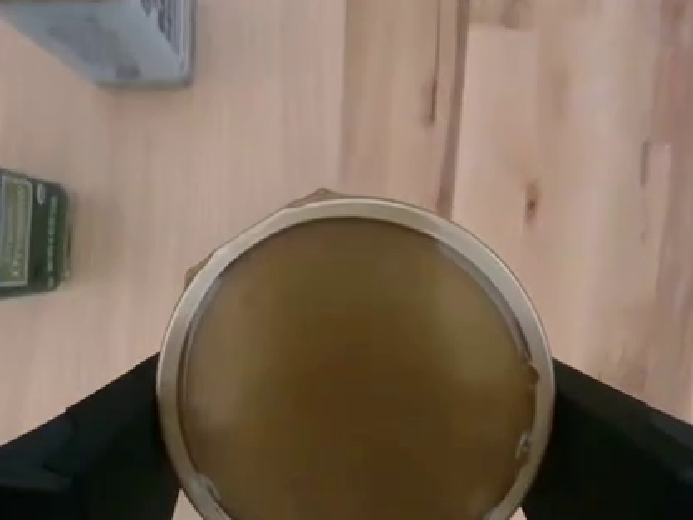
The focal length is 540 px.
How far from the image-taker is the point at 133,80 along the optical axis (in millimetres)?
194

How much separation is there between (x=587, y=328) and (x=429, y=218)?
321 mm

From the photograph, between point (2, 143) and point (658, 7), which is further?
point (658, 7)

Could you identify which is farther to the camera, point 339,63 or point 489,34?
point 489,34

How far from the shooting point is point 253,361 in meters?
0.077

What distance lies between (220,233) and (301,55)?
0.246 feet

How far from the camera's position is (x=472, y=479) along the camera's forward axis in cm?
7.8

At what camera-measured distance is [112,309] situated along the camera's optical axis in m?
0.206

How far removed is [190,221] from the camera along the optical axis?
206mm

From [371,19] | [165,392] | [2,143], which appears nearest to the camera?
[165,392]

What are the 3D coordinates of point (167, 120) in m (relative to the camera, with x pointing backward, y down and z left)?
(-0.206, -0.055, 0.070)

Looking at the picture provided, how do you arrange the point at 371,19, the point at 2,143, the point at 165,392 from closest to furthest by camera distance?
the point at 165,392 < the point at 2,143 < the point at 371,19

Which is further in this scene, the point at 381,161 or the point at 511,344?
the point at 381,161

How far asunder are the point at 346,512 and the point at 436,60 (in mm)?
330

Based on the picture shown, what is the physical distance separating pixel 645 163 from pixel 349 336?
0.350m

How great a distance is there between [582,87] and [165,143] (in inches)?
10.92

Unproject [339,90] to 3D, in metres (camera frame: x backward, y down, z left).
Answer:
(-0.208, -0.065, 0.003)

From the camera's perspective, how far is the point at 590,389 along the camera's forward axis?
0.275 ft

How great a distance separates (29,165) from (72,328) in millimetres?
67

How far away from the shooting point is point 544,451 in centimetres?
8.2

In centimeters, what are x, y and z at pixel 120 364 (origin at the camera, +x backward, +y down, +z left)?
(-20.6, 4.2, 9.0)

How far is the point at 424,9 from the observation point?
0.357 metres

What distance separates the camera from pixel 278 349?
7.7 cm
